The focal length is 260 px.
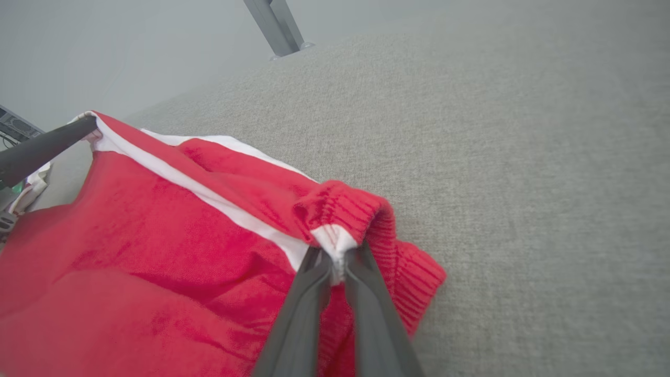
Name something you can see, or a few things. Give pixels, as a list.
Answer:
- ribbed waistband (361, 209)

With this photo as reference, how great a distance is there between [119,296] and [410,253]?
13.3 cm

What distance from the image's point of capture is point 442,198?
0.364 feet

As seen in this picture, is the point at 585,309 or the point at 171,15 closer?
the point at 585,309

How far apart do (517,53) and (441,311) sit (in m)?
0.153

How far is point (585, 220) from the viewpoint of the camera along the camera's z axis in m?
0.088

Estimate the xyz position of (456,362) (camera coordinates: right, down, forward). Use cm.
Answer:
(3.9, 5.5, 8.0)

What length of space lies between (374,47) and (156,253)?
21.3cm

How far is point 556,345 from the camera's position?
0.241 feet

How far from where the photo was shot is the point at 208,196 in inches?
5.77

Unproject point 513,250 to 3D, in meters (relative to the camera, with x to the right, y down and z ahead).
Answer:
(0.064, 0.022, 0.091)

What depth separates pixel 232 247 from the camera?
0.415 feet

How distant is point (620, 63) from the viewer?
0.119 metres

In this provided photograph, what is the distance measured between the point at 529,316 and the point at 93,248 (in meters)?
0.215

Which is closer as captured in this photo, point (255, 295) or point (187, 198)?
point (255, 295)

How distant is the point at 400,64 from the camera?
0.184 metres

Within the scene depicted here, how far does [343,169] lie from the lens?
0.464ft

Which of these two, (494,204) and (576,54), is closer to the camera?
(494,204)
